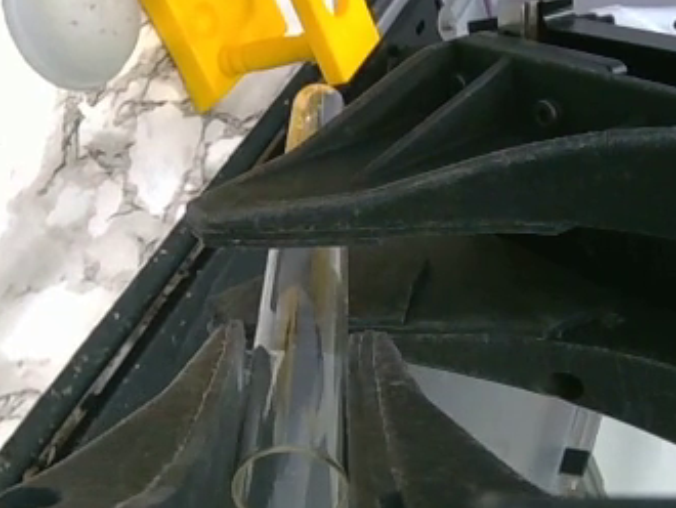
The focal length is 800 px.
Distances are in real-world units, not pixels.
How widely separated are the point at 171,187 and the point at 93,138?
50 mm

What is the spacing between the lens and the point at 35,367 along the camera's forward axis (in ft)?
1.08

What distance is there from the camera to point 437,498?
72 millimetres

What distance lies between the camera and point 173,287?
1.288 feet

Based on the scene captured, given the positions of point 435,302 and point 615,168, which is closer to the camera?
point 615,168

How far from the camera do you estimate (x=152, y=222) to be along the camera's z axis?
0.38m

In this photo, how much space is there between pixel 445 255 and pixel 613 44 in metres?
0.06

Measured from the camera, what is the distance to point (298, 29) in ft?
1.54

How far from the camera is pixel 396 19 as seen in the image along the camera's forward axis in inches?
22.06

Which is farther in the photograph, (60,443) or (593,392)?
(60,443)

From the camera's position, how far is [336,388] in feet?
0.44

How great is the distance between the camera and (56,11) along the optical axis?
329 mm

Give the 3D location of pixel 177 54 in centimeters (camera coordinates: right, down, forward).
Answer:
(-7.7, -9.6, 38.4)

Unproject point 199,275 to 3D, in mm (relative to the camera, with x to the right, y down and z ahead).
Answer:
(-70, 11, 408)

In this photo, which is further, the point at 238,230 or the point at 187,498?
the point at 238,230

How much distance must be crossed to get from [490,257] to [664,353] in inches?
1.80

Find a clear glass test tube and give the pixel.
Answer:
(293, 433)

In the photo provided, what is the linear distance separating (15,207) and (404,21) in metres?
0.33
